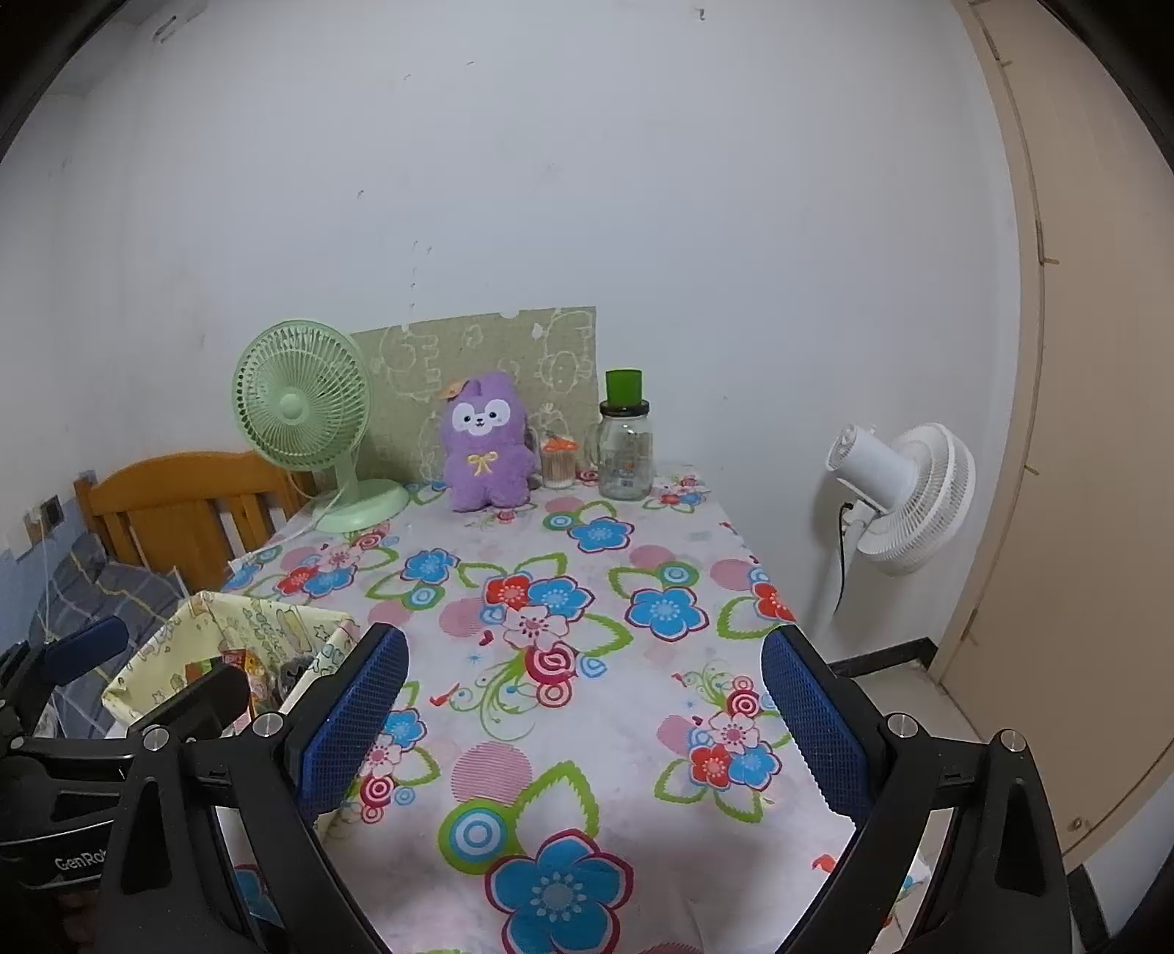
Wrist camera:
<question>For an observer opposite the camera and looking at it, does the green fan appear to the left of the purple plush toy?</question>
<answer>no</answer>
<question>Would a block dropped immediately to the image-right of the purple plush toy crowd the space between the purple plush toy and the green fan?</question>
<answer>no</answer>
